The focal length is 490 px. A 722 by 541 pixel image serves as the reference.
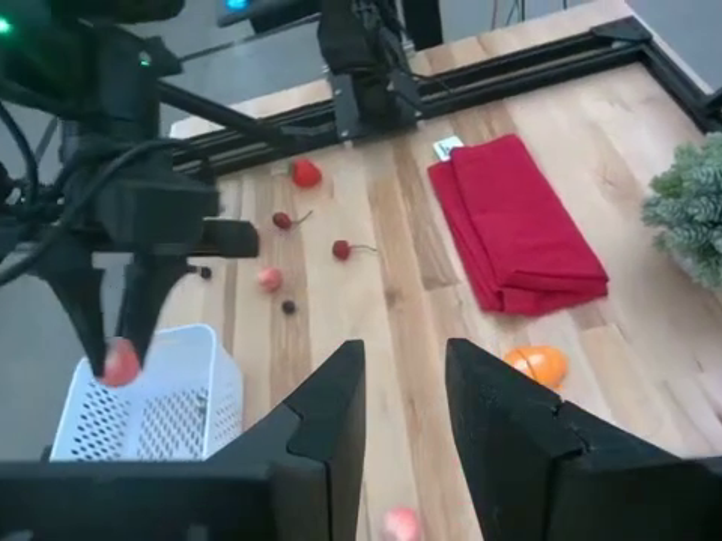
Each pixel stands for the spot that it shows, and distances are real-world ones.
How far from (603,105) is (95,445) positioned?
0.72m

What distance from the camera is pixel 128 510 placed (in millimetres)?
36

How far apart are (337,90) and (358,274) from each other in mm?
342

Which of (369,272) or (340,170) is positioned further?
(340,170)

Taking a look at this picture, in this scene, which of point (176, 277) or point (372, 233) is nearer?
point (176, 277)

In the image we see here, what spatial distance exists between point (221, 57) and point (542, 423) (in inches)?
122.85

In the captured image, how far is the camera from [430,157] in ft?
2.18

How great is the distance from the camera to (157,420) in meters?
0.51

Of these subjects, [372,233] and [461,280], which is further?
[372,233]

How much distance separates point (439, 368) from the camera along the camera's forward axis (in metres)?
0.48

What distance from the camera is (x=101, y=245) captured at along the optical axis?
286 mm

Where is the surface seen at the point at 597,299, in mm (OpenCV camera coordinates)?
(235, 29, 484)

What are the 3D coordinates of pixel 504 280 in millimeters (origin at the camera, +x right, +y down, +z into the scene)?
(144, 10, 489)

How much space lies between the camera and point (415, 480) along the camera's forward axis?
16.68 inches

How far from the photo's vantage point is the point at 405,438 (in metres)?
0.45

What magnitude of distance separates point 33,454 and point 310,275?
1.35 m

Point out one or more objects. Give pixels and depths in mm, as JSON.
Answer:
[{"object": "white tupperware", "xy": [155, 414], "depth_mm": 520}, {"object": "orange fruit", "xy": [537, 365], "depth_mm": 427}, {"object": "folded red cloth", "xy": [516, 224], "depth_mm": 550}]

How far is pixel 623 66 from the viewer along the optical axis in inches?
26.84
